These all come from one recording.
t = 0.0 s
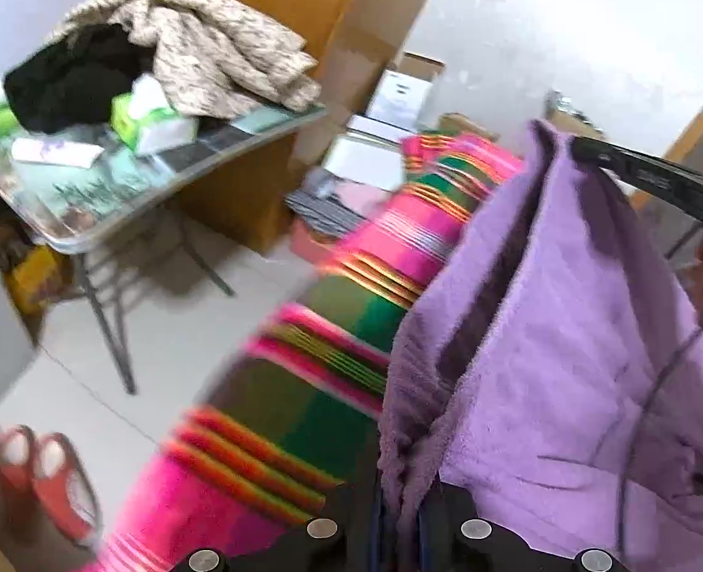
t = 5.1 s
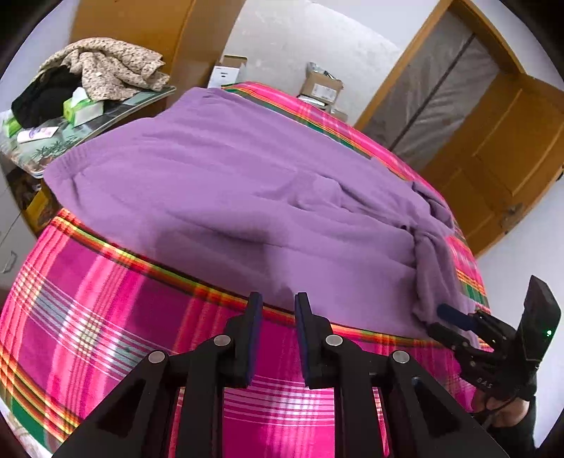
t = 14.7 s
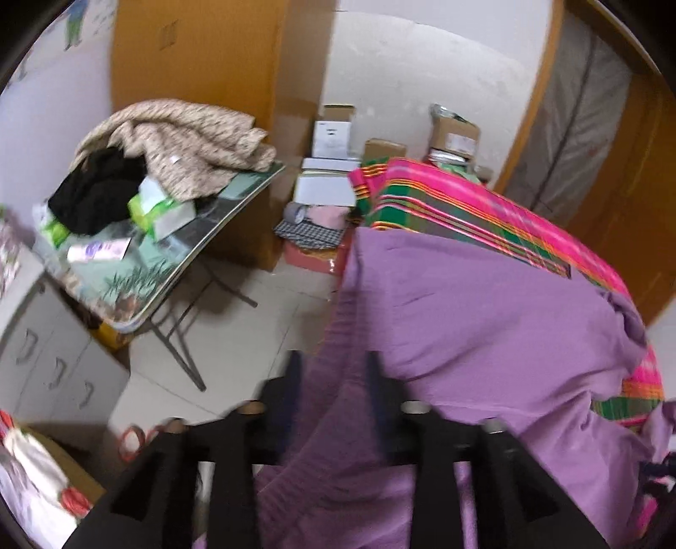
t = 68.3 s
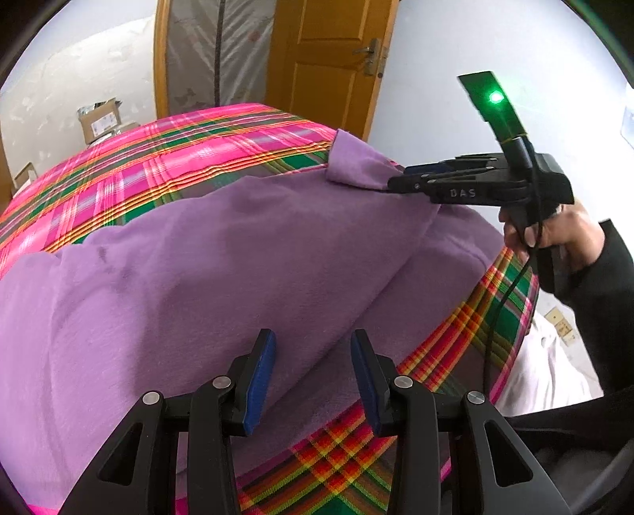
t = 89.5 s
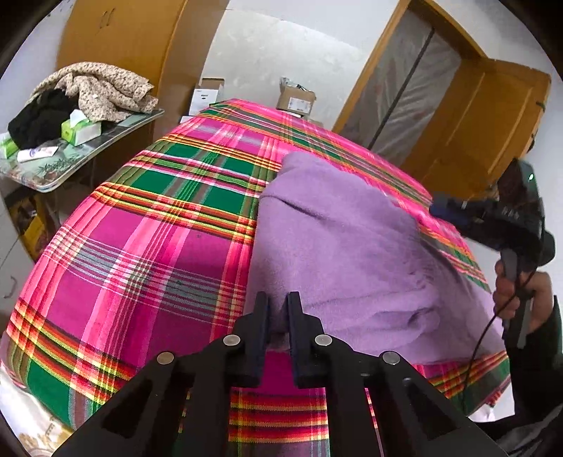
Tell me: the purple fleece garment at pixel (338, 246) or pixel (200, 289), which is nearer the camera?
pixel (200, 289)

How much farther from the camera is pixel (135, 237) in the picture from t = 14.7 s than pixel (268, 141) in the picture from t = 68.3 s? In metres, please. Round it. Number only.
0.06

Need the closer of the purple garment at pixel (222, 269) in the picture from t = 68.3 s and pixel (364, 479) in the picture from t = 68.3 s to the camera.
pixel (364, 479) in the picture from t = 68.3 s

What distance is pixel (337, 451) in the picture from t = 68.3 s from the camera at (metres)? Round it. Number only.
0.10

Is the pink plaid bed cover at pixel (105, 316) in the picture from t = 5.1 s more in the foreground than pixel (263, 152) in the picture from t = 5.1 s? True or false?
True.

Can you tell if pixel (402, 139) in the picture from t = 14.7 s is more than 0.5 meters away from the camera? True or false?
True.

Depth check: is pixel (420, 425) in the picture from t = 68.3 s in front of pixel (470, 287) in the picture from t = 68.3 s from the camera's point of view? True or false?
True.

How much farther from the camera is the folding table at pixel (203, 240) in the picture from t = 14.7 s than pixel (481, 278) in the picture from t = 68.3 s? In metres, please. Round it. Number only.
0.22

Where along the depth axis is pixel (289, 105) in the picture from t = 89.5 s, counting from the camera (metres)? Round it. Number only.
1.09

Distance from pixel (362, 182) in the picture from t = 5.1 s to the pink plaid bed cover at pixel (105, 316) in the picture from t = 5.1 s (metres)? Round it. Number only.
0.34

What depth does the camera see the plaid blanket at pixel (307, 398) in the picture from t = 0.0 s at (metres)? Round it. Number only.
0.18

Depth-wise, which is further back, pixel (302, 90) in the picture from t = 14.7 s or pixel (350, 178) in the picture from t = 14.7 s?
pixel (302, 90) in the picture from t = 14.7 s

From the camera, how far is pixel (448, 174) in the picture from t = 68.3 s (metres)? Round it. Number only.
0.16

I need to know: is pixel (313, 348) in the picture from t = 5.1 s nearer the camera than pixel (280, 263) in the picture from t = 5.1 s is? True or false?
True.

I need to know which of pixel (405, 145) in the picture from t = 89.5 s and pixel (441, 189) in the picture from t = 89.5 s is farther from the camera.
pixel (405, 145) in the picture from t = 89.5 s

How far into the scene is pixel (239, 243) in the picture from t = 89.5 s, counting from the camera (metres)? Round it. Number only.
0.17

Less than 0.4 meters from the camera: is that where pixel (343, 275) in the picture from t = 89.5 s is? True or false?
True.

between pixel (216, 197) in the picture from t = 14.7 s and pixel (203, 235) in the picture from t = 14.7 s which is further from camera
pixel (216, 197) in the picture from t = 14.7 s

